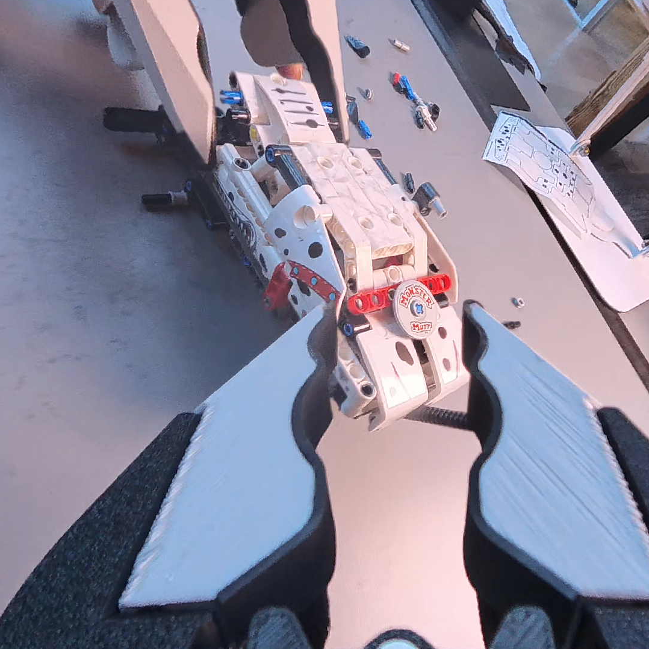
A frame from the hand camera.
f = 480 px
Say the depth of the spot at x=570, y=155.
20.2 inches.
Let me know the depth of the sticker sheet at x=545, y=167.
18.1 inches.
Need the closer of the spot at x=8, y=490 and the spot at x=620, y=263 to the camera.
The spot at x=8, y=490.
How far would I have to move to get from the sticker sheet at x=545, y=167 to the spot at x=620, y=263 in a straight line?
5.0 inches.
